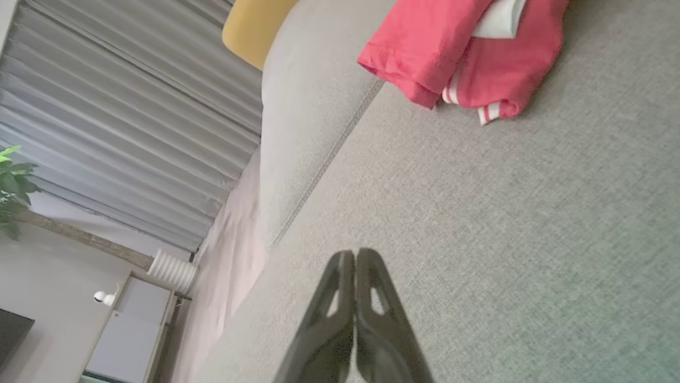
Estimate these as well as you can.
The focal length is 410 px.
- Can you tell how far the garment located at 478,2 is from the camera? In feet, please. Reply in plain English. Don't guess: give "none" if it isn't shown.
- Roughly 0.7 ft from the viewpoint.
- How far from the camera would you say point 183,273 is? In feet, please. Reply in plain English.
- Roughly 11.5 ft.
